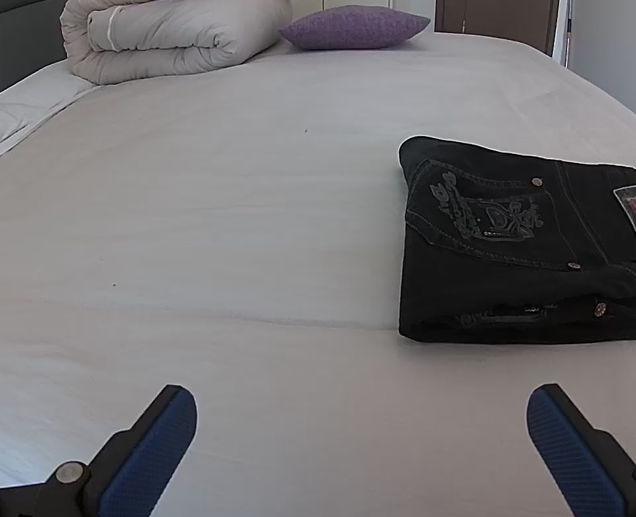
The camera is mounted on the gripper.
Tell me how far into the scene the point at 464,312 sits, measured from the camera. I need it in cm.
22.7 cm
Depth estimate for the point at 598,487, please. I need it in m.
0.059 m
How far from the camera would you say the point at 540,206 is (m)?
0.310 m
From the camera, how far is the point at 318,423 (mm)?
209 mm
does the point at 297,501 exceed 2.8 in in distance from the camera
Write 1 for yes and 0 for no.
1
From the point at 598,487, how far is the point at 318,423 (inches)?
6.6 in
